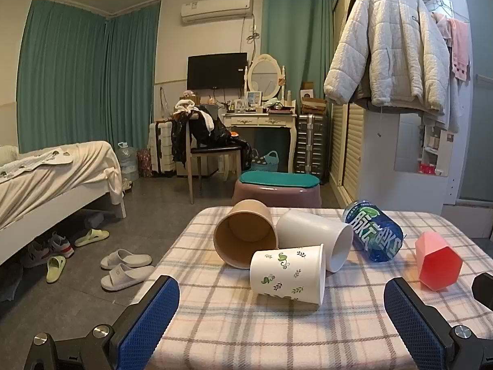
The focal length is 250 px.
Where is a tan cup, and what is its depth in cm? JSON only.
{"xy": [246, 230], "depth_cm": 40.8}
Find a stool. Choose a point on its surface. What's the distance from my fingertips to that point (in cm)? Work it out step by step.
Where the fingertips would meet: at (280, 272), depth ≈ 13.1 cm
Stool: at (284, 190), depth ≈ 88.1 cm
Forward = object depth - fingertip depth = 88.1 - 13.1 = 75.0 cm
Right of the fingertips ≈ 1.4 cm
Down from the fingertips ≈ -9.4 cm
Straight-line distance = √(forward² + right² + down²) = √(75.0² + 1.4² + (-9.4)²) = 75.6 cm
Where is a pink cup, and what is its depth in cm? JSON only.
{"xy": [437, 262], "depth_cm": 28.4}
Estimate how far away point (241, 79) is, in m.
2.600
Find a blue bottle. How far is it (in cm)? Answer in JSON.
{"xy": [379, 236], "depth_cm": 34.7}
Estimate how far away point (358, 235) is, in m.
0.383
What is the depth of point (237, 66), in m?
2.543
